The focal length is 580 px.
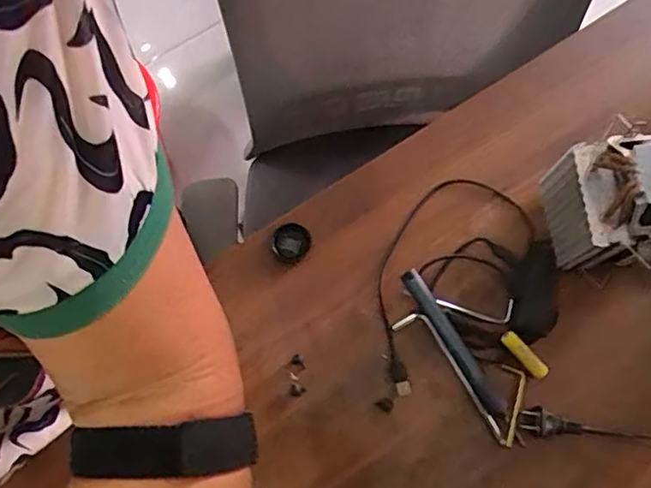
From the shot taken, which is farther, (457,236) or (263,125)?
(263,125)

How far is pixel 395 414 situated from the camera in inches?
21.43

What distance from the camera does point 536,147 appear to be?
630mm

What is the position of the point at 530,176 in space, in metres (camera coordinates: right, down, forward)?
(0.213, -0.070, 0.617)

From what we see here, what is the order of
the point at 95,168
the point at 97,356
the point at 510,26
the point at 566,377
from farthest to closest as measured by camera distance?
1. the point at 510,26
2. the point at 566,377
3. the point at 97,356
4. the point at 95,168

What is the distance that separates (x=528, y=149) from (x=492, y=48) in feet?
0.656

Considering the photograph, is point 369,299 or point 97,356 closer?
point 97,356

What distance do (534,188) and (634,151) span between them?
130 mm

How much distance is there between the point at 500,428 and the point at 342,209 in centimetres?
25.7

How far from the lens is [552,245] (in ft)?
1.955

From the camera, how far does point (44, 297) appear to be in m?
0.194

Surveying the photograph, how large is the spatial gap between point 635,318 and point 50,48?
58.7 cm

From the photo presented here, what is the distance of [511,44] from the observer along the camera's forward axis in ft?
2.450

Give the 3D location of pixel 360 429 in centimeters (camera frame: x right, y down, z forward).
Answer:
(3.2, 17.2, 54.1)

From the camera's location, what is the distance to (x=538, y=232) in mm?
599

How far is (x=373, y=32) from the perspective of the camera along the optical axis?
2.521 ft

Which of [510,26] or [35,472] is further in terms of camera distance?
[510,26]

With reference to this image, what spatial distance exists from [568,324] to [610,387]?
0.069 m

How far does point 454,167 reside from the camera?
2.017ft

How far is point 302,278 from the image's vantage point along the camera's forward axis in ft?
1.894

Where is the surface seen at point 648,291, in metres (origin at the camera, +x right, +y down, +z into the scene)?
(0.317, 0.047, 0.592)

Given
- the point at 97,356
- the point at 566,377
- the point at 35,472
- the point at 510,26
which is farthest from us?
the point at 510,26

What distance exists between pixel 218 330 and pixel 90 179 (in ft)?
0.319
